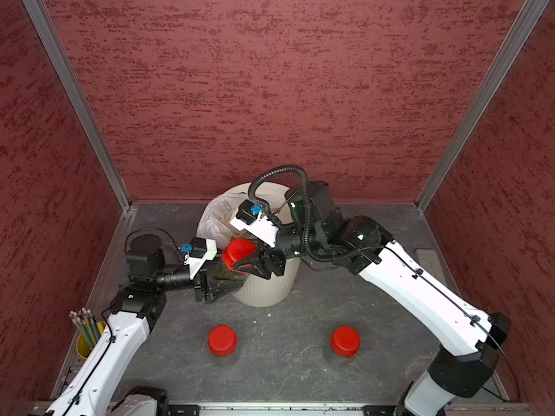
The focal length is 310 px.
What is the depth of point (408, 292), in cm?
45.1
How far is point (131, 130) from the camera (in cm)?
102.6
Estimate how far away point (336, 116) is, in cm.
97.7
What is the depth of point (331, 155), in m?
1.091
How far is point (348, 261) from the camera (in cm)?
46.1
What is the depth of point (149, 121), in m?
1.000
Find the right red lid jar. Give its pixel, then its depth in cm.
(346, 340), 77.0 cm
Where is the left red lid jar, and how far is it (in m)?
(223, 341), 0.760 m
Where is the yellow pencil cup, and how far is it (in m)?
(83, 318), 0.738 m
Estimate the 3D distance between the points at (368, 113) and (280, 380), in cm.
82.9
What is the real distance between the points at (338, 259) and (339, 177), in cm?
77.1
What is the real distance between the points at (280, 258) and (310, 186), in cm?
15.4
